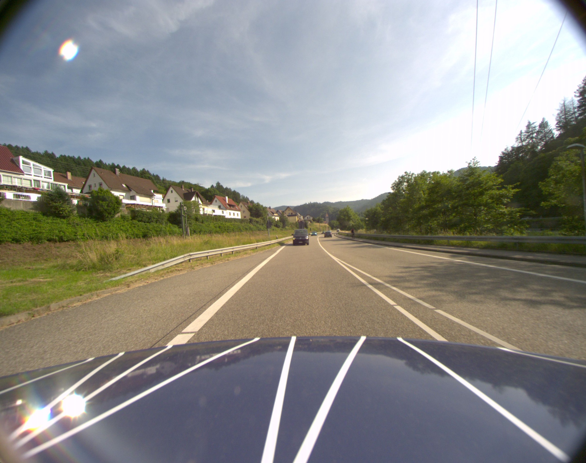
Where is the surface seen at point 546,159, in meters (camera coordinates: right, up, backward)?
(94.66, 27.79, -77.27)

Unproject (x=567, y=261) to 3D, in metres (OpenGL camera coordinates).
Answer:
(10.83, -1.11, -8.16)

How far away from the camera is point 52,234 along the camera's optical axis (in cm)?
2169

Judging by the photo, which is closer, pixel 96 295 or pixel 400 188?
pixel 96 295

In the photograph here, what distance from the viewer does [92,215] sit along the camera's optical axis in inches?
1178

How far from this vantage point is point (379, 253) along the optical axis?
14.5 m

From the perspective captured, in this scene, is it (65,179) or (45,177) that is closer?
(45,177)

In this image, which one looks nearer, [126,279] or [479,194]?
[126,279]

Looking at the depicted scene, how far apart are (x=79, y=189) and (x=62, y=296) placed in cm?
7182

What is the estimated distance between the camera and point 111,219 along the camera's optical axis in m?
30.3

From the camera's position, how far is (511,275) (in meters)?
7.07

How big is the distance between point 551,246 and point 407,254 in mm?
5919

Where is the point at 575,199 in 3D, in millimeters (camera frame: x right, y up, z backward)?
(18934, 2317, -13839)

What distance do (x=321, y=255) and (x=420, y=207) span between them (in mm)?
14937

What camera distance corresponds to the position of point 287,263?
11.0 meters

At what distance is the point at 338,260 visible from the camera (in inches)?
469

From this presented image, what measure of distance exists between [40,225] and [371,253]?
3405 cm

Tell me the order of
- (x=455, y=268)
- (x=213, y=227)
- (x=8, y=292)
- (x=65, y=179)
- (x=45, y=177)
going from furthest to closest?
(x=65, y=179)
(x=213, y=227)
(x=45, y=177)
(x=455, y=268)
(x=8, y=292)

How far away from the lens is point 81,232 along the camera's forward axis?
80.7ft

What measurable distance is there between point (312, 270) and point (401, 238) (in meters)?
14.3

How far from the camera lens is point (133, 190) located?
152 feet

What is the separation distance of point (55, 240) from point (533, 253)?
3877 centimetres

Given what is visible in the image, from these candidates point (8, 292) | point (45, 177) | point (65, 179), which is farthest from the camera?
point (65, 179)
